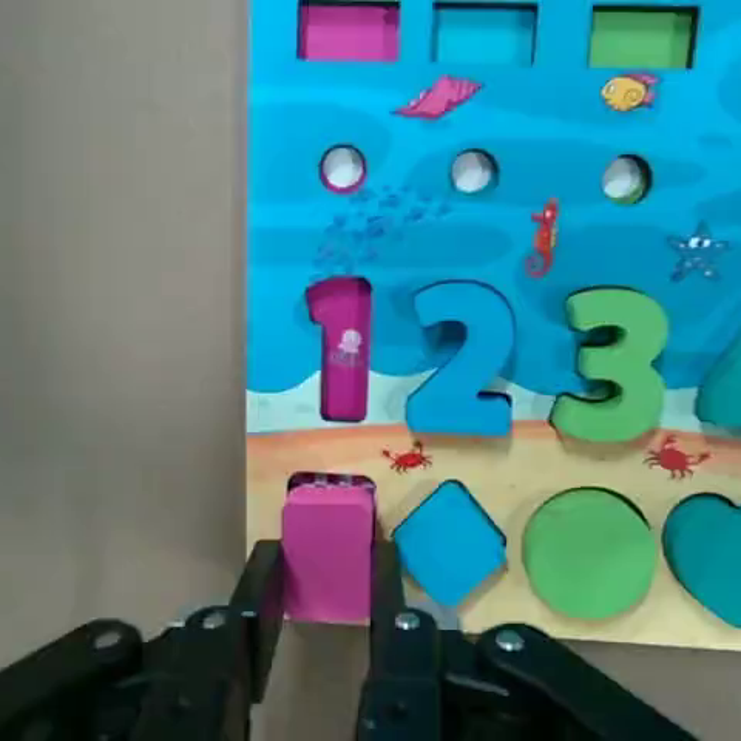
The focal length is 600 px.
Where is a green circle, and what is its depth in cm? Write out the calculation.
Pixel: (590, 548)
Opposite edges: (524, 554), (656, 554)
Apparent size = 656 − 524 = 132 px
Real size ≈ 3.5 cm
Distance = focal length × real size ÷ apparent size = 600 × 3.5 ÷ 132 = 15.9 cm
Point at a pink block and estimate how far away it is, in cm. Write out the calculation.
Pixel: (329, 521)
Opposite edges: (328, 487), (328, 621)
Apparent size = 621 − 487 = 134 px
Real size ≈ 3.4 cm
Distance = focal length × real size ÷ apparent size = 600 × 3.4 ÷ 134 = 15.2 cm
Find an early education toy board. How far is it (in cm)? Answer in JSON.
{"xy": [551, 227], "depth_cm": 15.1}
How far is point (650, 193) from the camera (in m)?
0.15
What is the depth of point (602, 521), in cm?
15.9
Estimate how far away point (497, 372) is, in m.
0.15
